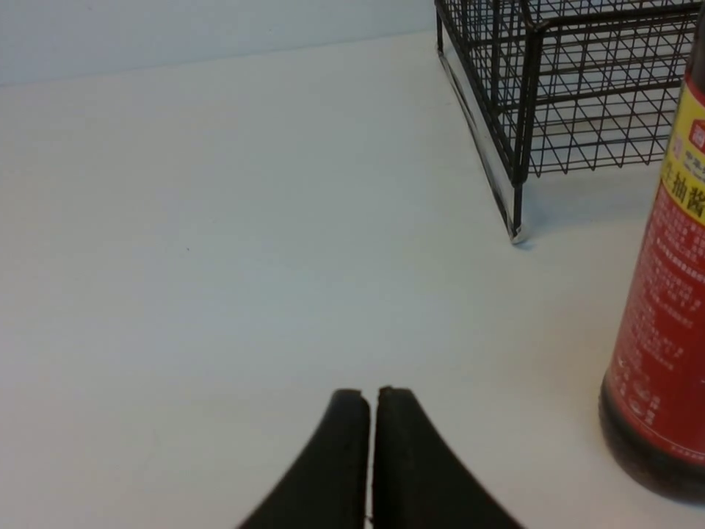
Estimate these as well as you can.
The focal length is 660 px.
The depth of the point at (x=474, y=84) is 15.9 in.
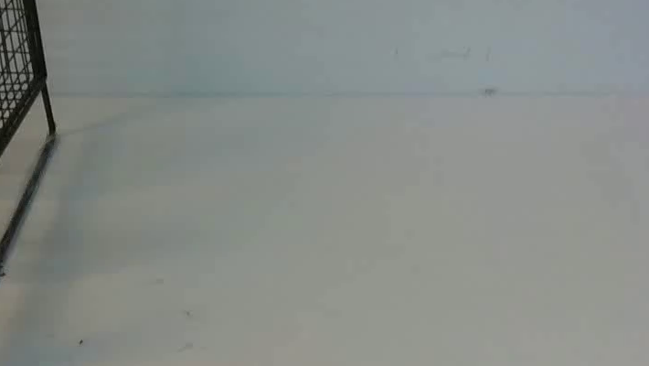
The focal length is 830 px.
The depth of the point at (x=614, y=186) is 19.9 in.
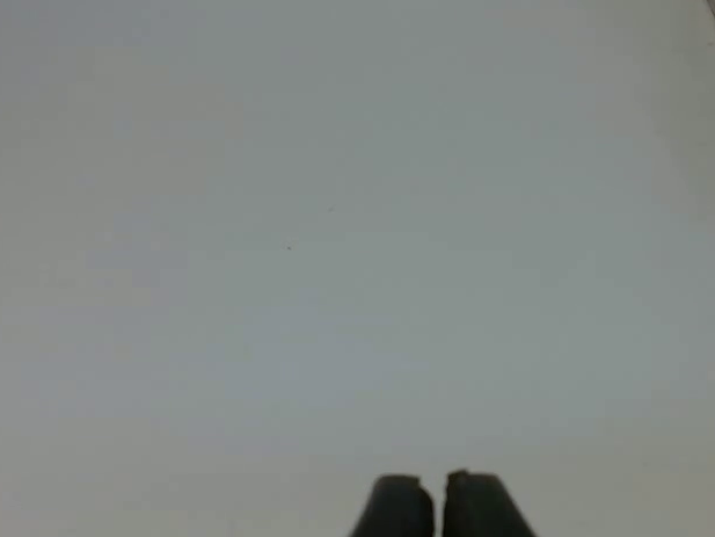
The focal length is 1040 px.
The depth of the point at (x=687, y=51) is 17.7 in.
